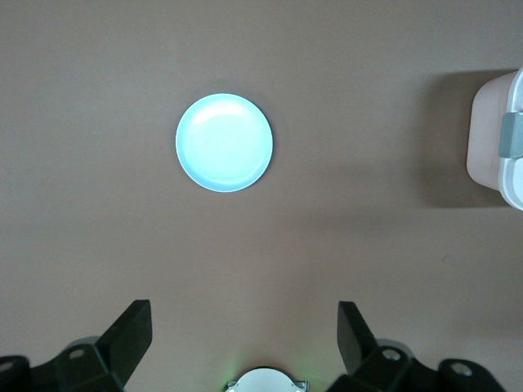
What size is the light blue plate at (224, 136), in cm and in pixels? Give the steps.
Actual size ≈ 18.3 cm
Edge pixels: (224, 94), (224, 191)
Size in the image = 191 - 94 = 97 px
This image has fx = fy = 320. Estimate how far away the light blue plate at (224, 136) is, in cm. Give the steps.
Depth = focal length × actual size / size in the image = 320 × 18.3 / 97 = 60.4 cm
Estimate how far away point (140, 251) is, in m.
0.677
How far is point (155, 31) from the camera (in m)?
0.578
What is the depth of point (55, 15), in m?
0.579
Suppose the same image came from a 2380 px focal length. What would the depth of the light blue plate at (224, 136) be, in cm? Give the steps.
Depth = focal length × actual size / size in the image = 2380 × 18.3 / 97 = 449.0 cm
